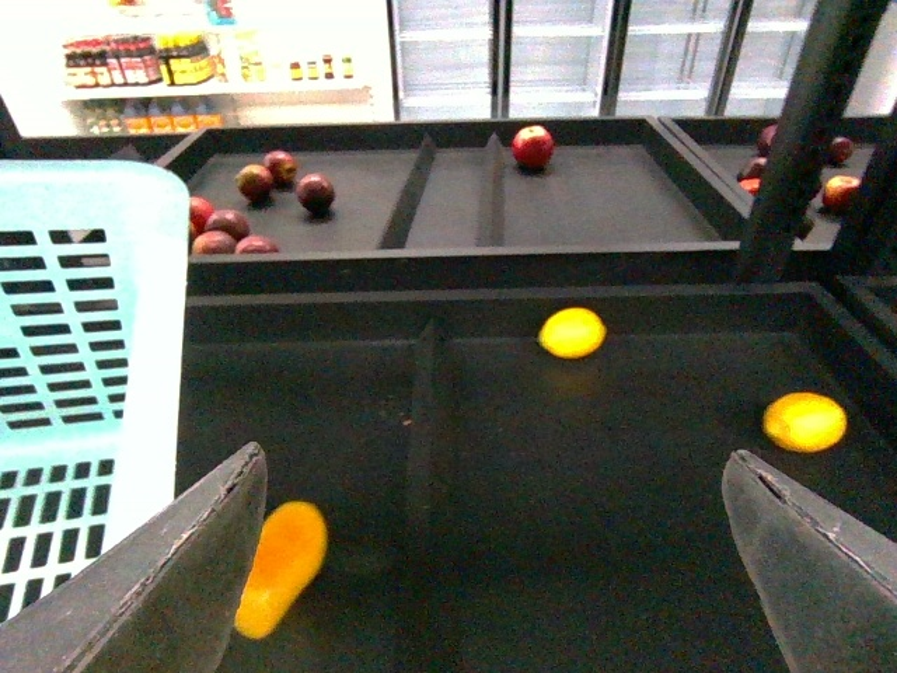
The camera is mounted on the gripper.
If the gripper slid straight sideways into the elongated yellow-orange mango, which side of the elongated yellow-orange mango, as the camera sees it, would not take the hit, left or right? Answer: left
The light teal slotted plastic basket seen at [84, 352] sits toward which compass direction, east or west, if this photo was taken with the camera level and looking south? Answer: east
If this photo were rotated 180 degrees, would the elongated yellow-orange mango end up right of centre? Answer: yes
